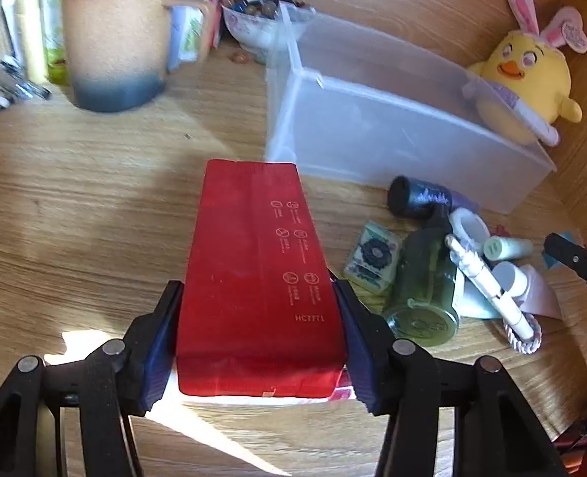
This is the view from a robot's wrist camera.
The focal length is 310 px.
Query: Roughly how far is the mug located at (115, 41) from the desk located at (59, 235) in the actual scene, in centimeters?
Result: around 13.0 cm
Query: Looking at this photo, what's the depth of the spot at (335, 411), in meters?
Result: around 0.127 m
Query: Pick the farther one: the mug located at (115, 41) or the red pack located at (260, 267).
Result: the mug
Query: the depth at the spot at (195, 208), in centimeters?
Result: around 17.0 cm
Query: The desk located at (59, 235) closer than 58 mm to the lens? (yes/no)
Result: no
